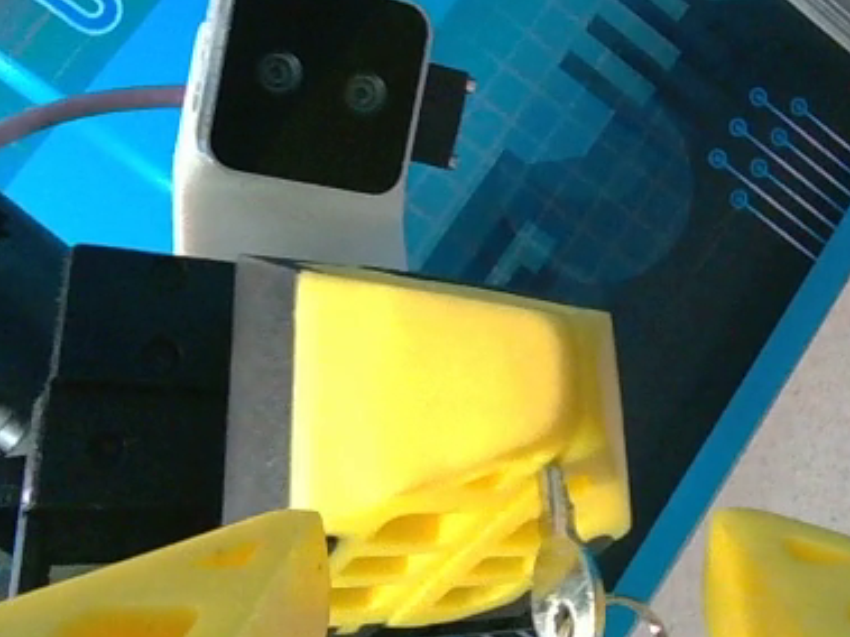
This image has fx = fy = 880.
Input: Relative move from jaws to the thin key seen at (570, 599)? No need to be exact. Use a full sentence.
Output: Using the gripper's own axes, the move from the fingertips to the thin key seen at (570, 599) is 1 centimeter to the right, 1 centimeter down and 0 centimeters forward.
